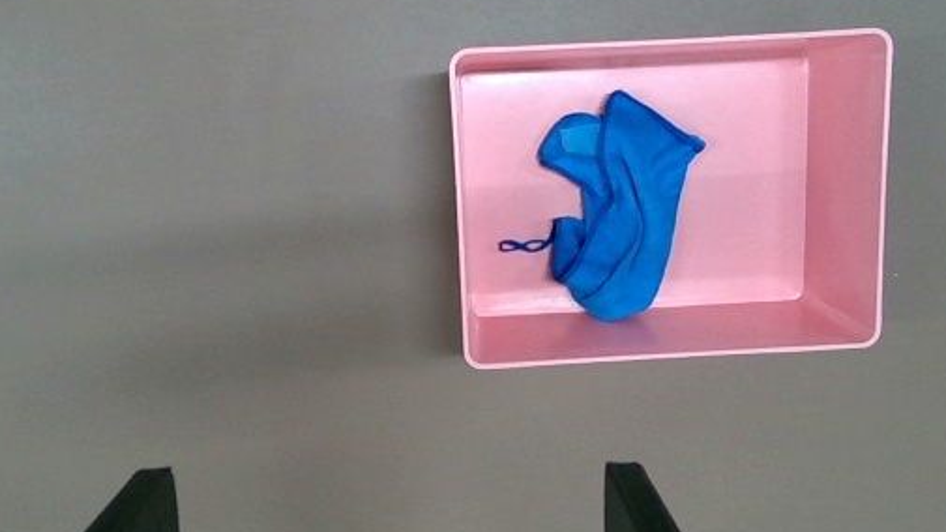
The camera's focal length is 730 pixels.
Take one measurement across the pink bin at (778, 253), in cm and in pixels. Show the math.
True size ≈ 33.2 cm
Opposite edges: (458, 209), (884, 189)
Apparent size = √((884 − 458)² + (209 − 189)²) = 426 px
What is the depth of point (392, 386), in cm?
65.8
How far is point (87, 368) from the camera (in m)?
0.656
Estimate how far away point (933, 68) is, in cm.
61.0
